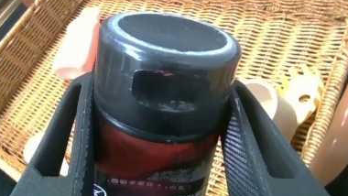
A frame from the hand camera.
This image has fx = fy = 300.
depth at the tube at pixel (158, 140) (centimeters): 9.5
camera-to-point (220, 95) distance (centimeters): 9.8
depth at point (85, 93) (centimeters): 10.3
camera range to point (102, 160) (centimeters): 10.3
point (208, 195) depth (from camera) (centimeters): 26.6
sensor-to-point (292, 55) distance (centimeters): 31.2
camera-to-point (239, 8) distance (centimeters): 36.1
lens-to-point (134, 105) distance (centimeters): 9.0
